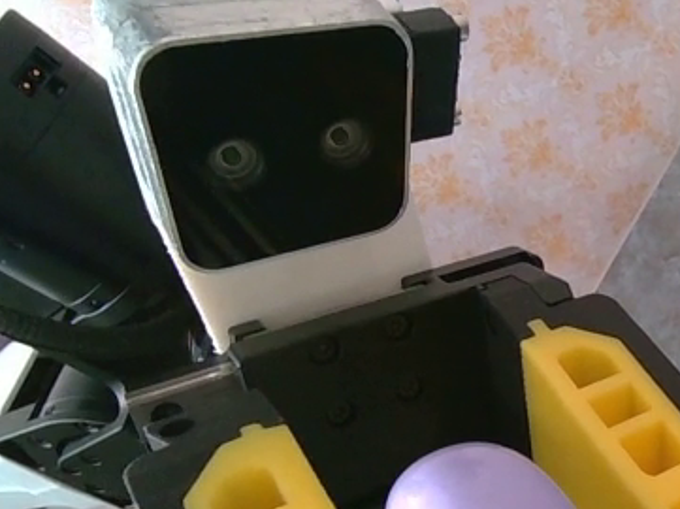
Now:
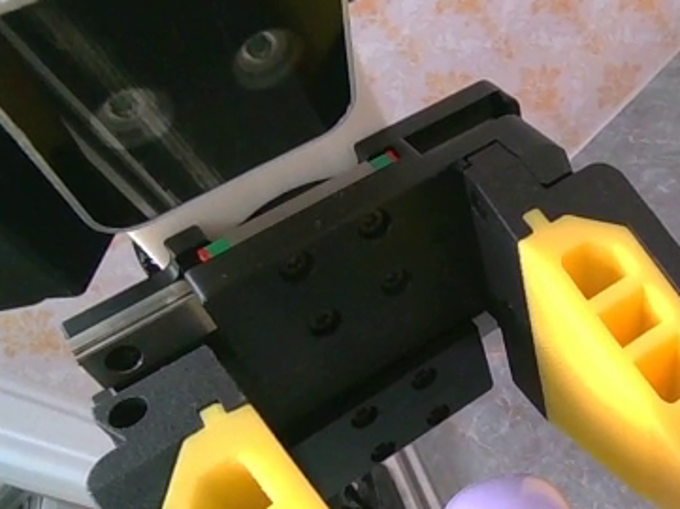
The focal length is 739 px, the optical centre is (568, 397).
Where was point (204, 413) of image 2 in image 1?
moved
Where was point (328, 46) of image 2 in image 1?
on the gripper
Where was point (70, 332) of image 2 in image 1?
moved
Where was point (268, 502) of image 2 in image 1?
moved
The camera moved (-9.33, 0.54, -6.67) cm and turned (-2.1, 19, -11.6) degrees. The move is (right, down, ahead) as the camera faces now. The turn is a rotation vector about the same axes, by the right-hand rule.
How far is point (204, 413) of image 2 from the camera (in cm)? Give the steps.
Same point in image 1: it moved, so can't triangulate
Depth ≈ 11.5 cm
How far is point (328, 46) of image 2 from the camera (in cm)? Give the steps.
Same point in image 1: it moves with the camera, so can't triangulate
Depth ≈ 9.9 cm
